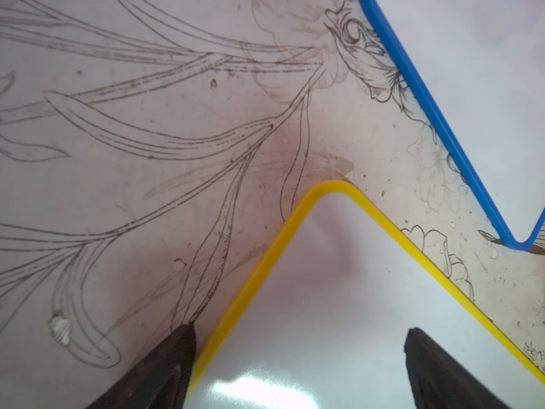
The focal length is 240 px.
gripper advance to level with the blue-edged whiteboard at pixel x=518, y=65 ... 13.2 centimetres
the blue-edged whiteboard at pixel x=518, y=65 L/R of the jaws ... Right
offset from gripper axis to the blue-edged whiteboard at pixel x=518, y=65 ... Right: 15.6 centimetres, up: 9.6 centimetres
